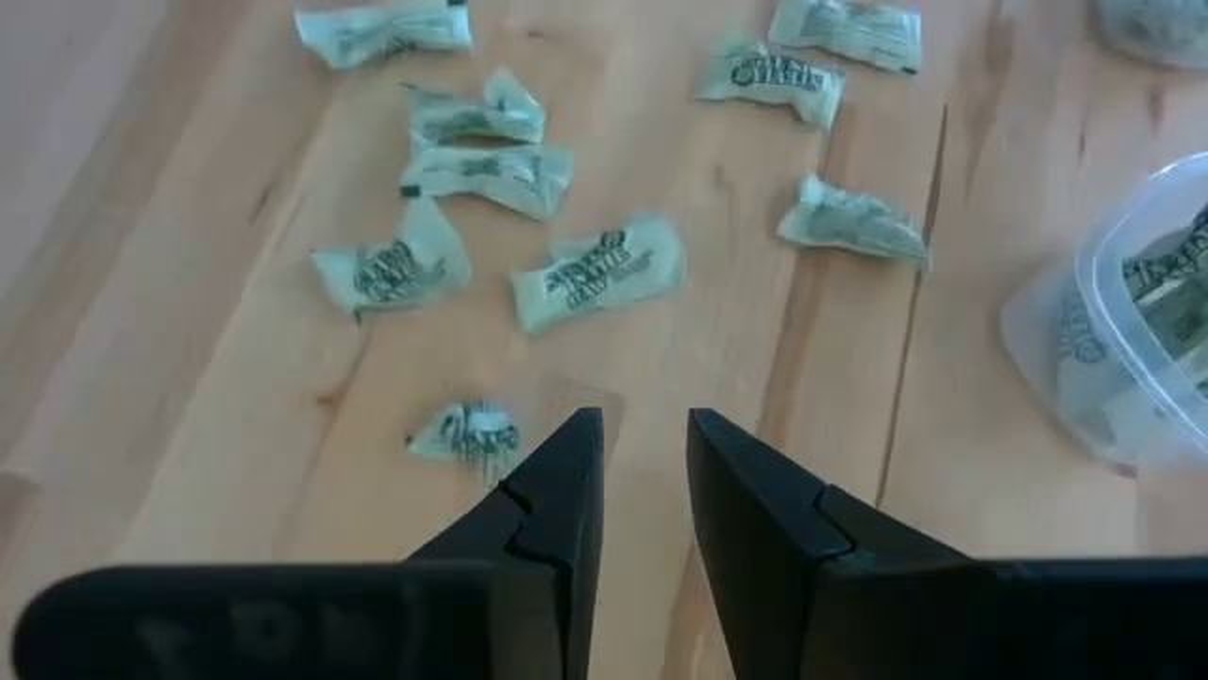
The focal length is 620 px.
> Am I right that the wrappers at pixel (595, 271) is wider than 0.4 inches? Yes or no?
yes
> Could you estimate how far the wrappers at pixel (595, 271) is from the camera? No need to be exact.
8 inches
